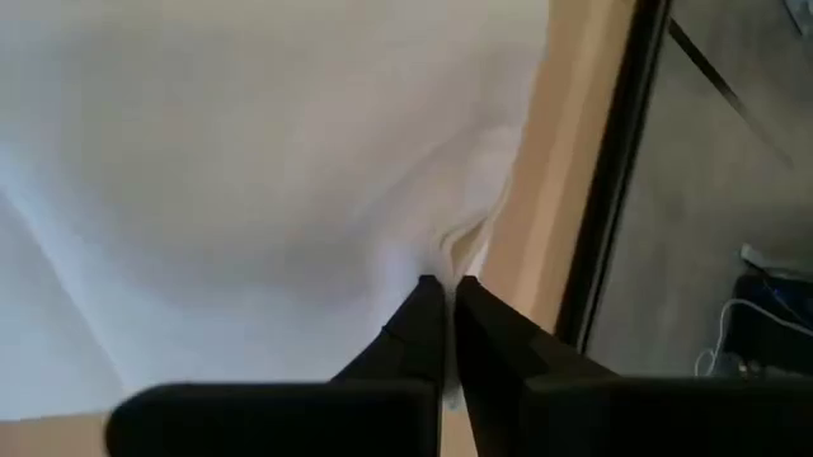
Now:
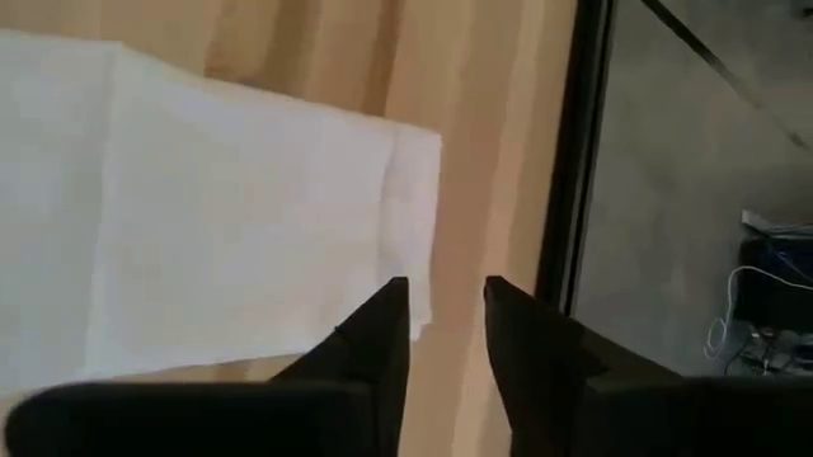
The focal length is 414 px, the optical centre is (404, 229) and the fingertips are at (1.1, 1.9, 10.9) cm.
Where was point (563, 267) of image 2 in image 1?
[588, 293]
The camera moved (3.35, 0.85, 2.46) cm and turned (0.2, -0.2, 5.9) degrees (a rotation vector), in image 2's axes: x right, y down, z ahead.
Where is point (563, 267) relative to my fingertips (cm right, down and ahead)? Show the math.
Match in image 1: (588, 293)
Lens distortion: small
Corrected for the turn = (588, 293) rotated by (-0.2, 0.2, -5.9) degrees = (596, 275)
Parallax in x = 596 - 563 = 33 px
Pixels from centre = 596 - 404 = 192 px
Depth = (focal length * move right - pixels from centre * move ahead) / parallax = (414 * 3.35 - 192 * 2.46) / 33 = (1386.9 - 472.32) / 33 = 914.58 / 33 = 27.7 cm
Right of the camera = (x - centre x) * depth / focal length = (563 - 404) * 27.7 / 414 = 10.6 cm
Down from the camera = (y - centre y) * depth / focal length = (267 - 229) * 27.7 / 414 = 2.5 cm
From the fingertips = (right, down, depth) - fingertips = (10.6, 2.5, 27.7) - (1.1, 1.9, 10.9) = (9.5, 0.6, 16.8) cm
Between the fingers? no
